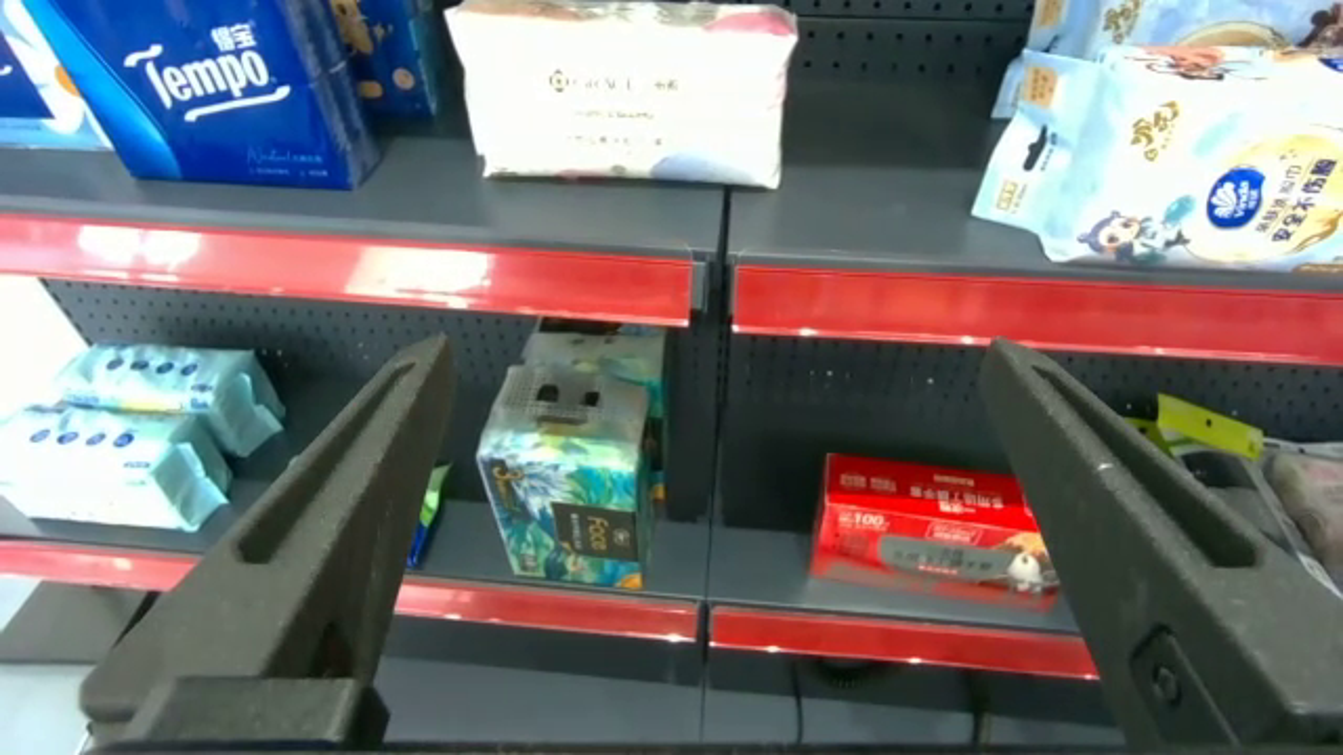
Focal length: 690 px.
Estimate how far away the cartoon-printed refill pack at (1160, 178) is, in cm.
35.8
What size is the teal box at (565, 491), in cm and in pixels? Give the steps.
Physical size ≈ 20.3 cm
Endpoints: (565, 370), (565, 579)
Apparent size = 579 - 370 = 209 px
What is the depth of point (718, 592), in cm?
67.9
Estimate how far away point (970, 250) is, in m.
0.409
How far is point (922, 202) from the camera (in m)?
0.455
